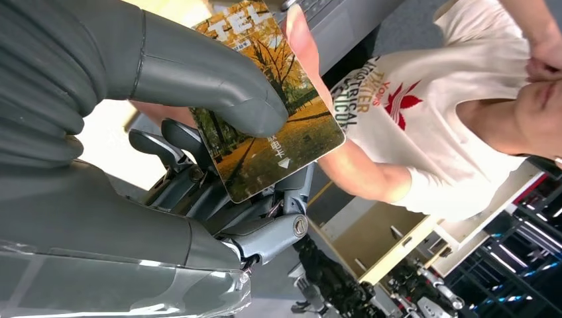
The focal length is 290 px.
At which pixel can you see the room key card, and how far away, in m?
=> (292,139), 0.13 m
In terms of distance to the camera, which is greater: the spot at (497,33) or the spot at (317,110)?
=> The spot at (497,33).
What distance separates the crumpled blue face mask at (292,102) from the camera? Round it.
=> I can't tell, because I don't see any crumpled blue face mask.
Say whether the spot at (460,50) sits closer to the lens than the spot at (326,228) does. Yes or no?
=> Yes.
